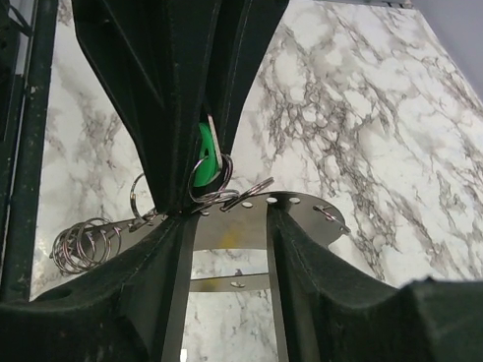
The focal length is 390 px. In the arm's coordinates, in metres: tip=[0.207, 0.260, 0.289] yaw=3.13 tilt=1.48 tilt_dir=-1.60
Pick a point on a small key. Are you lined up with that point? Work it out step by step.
Small key: at (206, 158)
Going straight down, the gripper lands at: (227, 219)
Error right in the image: about -0.013 m
Error up in the image: about 0.007 m
Image right, in the arm's axes = (cos(yaw), sin(yaw)) = (cos(3.13), sin(3.13)) = (-1.000, 0.012)
Image up, in the arm's axes = (-sin(yaw), cos(yaw)) = (-0.012, -1.000)
Move = error right * image right + error up * image up = -0.013 * (-1.000, 0.012) + 0.007 * (-0.012, -1.000) = (0.013, -0.007) m
Target = tip + move = (0.207, 0.260) + (0.013, -0.007) = (0.220, 0.253) m
Distance to move = sqrt(0.013^2 + (-0.007)^2) = 0.015 m
Lined up (within 0.02 m)? 0.015 < 0.02, so yes
